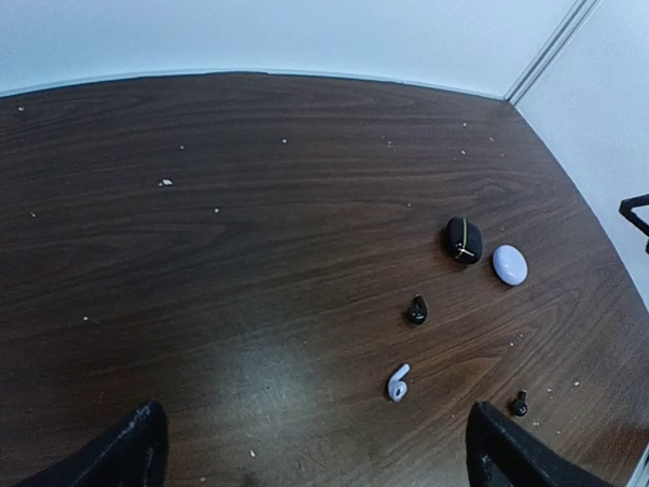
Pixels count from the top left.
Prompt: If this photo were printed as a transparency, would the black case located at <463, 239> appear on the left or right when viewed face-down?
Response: left

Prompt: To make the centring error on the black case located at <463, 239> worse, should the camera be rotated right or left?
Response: left

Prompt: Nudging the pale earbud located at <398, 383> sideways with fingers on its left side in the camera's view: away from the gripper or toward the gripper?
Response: away from the gripper

